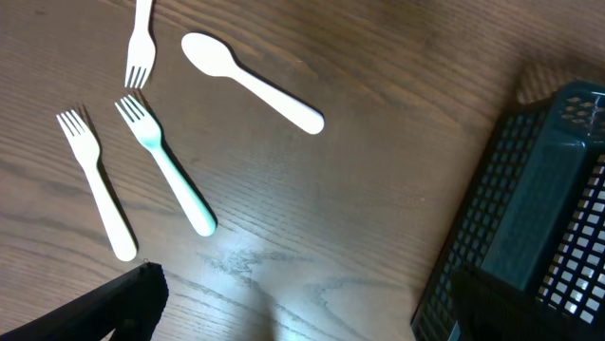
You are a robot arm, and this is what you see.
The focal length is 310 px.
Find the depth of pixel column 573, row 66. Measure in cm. 31.6
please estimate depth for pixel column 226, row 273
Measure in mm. 334
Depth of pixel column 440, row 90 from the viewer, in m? 0.318
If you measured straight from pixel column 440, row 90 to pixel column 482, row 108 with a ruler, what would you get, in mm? 50
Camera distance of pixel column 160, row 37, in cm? 31.0
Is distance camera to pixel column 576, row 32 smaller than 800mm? yes
